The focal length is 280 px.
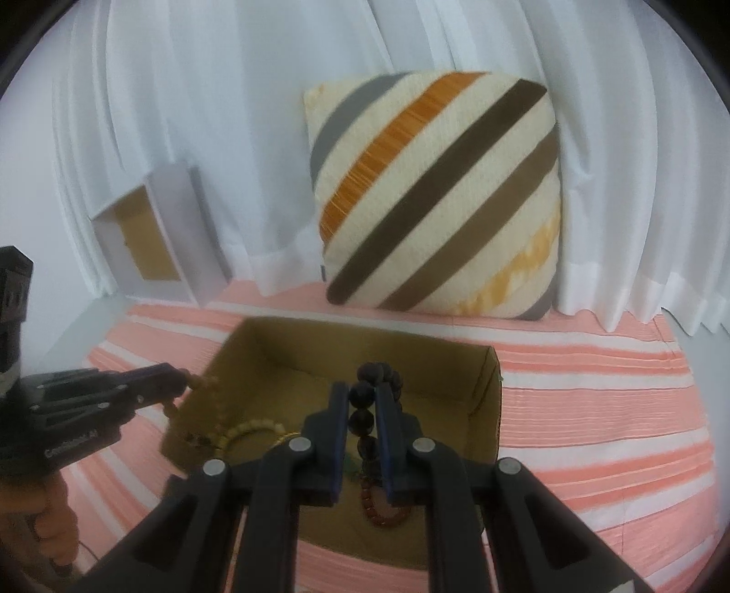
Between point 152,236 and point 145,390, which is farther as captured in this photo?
point 152,236

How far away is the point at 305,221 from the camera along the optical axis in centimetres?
47.5

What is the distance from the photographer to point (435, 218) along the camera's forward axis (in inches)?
13.28

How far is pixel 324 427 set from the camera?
0.083m

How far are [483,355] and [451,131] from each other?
279 mm

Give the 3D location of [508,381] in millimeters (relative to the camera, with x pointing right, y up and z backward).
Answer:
(186, -84, -310)

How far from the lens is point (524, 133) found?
0.267m

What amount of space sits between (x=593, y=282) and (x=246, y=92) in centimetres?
63.7

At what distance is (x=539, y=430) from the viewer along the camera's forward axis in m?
0.248

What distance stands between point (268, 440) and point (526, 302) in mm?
393

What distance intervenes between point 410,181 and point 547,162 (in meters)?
0.203

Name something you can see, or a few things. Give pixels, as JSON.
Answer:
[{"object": "black bead bracelet", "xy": [378, 374]}]

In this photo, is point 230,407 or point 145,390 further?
point 230,407

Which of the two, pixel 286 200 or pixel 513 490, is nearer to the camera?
pixel 513 490

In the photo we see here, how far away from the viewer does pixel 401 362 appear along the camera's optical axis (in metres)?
0.284

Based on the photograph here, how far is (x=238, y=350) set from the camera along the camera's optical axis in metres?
0.315

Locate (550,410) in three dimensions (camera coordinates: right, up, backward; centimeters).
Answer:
(22.7, -11.4, -26.2)

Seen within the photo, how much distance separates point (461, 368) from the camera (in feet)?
0.863
